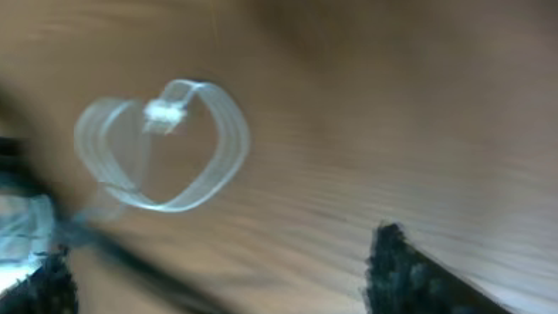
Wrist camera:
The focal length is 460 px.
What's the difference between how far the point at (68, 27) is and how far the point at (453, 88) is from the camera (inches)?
roughly 9 inches
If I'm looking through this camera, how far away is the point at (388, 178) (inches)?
roughly 10 inches
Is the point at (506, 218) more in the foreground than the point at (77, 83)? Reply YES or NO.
YES
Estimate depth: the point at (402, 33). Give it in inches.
roughly 10 inches
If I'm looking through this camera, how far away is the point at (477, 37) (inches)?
roughly 9 inches
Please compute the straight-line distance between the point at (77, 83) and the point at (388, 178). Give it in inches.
roughly 13 inches
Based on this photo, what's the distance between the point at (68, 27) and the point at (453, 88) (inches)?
roughly 16 inches
